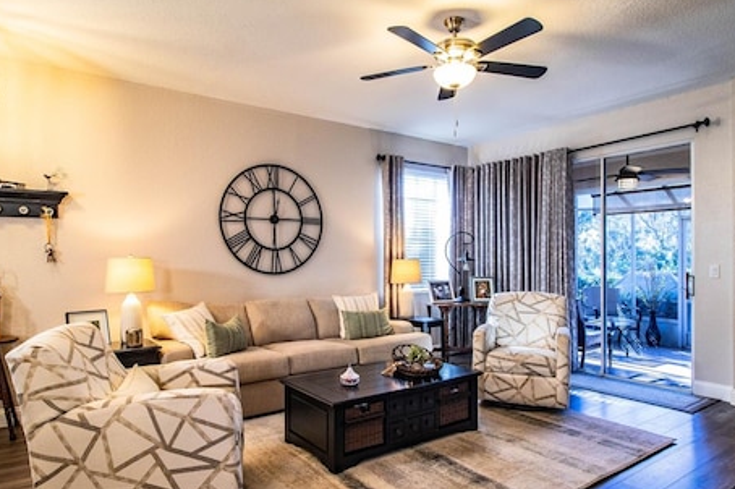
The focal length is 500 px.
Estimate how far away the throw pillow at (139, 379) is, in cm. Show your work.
Edge pixels: (112, 394), (159, 386)
True size ≈ 24.5 cm
Size in pixels = √((159 - 112)² + (394 - 386)²) = 48 px
Distance from the camera = focal length · true size / size in pixels = 500 · 24.5 / 48 = 255.2 cm
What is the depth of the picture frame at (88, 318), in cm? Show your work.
Edge pixels: (64, 314), (110, 336)
True size ≈ 42.7 cm
Size in pixels = √((110 - 64)² + (336 - 314)²) = 51 px
Distance from the camera = focal length · true size / size in pixels = 500 · 42.7 / 51 = 418.6 cm
